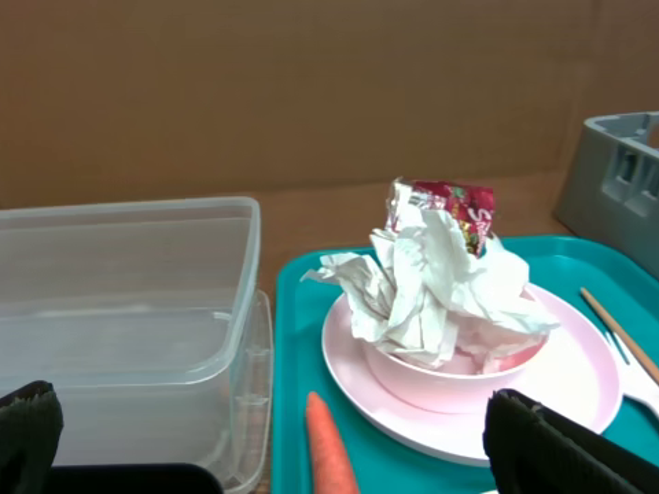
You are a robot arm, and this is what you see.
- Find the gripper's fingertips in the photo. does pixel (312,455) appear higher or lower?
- Lower.
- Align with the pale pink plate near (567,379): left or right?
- Right.
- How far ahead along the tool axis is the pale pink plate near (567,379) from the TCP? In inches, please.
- 5.7 in.
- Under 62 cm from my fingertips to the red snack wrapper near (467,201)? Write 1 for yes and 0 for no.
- 1
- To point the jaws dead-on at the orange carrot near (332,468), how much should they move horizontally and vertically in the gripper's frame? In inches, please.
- Right by 1.2 in and down by 5.3 in.
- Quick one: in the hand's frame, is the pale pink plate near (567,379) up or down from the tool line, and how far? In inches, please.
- Down by 5.0 in.
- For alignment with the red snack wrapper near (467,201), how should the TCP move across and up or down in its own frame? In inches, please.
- Right by 5.1 in and down by 1.2 in.
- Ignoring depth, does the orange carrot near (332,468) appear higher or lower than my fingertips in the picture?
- Lower.
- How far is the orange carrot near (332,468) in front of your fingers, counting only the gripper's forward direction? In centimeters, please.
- 8.8 cm.
